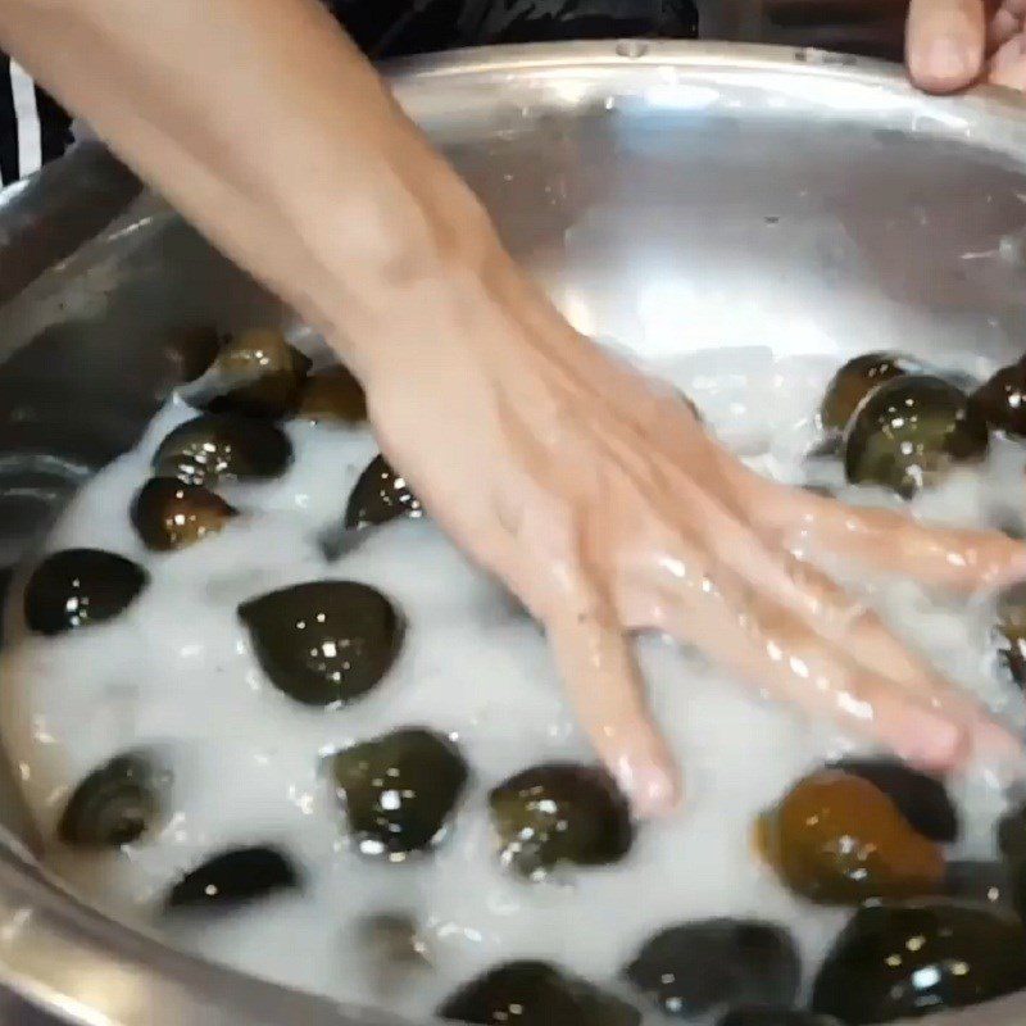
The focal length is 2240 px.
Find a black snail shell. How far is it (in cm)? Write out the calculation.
Position in the image: (323, 639)
Edge pixels: (249, 634), (399, 644)
Size in pixels = √((399 - 249)² + (644 - 634)²) = 150 px
True size ≈ 3.8 cm
Depth = focal length · true size / size in pixels = 2240 · 3.8 / 150 = 56.7 cm
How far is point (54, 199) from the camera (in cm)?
64.6
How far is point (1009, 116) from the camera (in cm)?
67.9
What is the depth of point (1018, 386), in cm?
65.0
